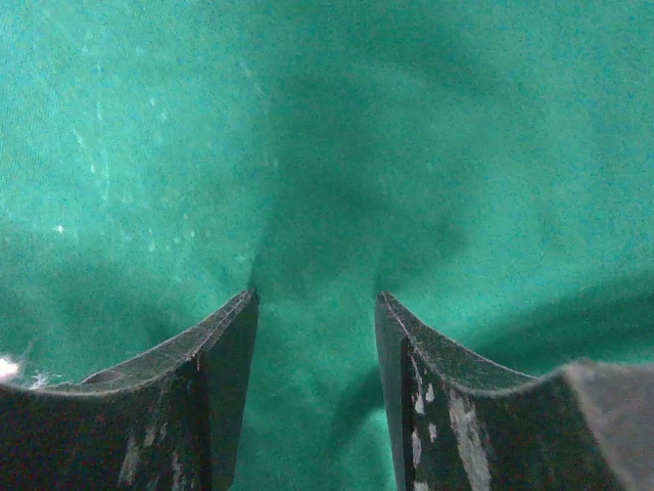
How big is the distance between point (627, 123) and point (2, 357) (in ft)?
0.86

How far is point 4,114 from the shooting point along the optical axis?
0.406ft

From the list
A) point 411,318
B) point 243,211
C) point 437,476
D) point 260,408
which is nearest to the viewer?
point 437,476

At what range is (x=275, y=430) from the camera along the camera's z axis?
20.2cm

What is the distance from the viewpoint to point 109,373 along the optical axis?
0.253ft

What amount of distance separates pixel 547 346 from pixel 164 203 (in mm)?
179

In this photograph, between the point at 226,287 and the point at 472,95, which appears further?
the point at 226,287

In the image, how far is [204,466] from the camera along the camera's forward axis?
8.8 cm

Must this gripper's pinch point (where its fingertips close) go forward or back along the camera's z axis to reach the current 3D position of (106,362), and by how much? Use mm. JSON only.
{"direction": "forward", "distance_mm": 29}

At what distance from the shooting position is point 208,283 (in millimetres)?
153

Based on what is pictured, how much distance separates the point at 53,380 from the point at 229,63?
168mm

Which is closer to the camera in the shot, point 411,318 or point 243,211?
point 411,318

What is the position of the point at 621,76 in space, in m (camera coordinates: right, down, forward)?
(0.085, -0.050, 0.116)

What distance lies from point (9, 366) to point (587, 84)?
253 millimetres

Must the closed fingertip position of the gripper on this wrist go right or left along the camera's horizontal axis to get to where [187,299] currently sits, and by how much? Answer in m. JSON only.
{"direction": "left", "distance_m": 0.050}

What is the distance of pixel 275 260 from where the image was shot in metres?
0.15

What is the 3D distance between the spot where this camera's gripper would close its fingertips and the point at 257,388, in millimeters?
63

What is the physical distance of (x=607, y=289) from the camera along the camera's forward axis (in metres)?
0.17

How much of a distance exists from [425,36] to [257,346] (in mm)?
131

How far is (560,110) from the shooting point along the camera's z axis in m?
0.12

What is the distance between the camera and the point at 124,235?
0.14 meters

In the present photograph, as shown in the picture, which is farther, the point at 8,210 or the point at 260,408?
the point at 260,408

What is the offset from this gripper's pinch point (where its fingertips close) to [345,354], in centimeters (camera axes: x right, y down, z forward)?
(1.3, 2.9, 3.5)

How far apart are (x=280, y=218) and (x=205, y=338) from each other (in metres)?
0.06

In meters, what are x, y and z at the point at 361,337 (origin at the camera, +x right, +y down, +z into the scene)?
(0.014, 0.040, 0.181)

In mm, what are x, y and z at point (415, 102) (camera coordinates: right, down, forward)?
(26, -44, 121)

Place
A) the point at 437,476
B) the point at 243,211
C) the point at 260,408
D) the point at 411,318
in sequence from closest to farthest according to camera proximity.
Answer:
the point at 437,476 < the point at 411,318 < the point at 243,211 < the point at 260,408
